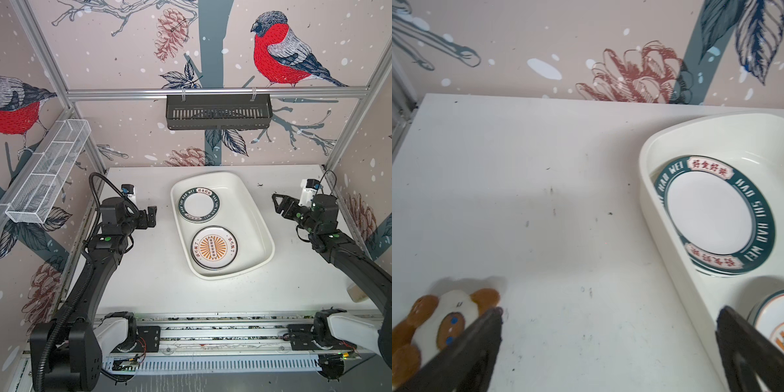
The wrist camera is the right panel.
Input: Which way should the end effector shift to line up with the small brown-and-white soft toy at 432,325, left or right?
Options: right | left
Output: left
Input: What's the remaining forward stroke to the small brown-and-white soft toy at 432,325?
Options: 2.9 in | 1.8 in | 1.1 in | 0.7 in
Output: 2.9 in
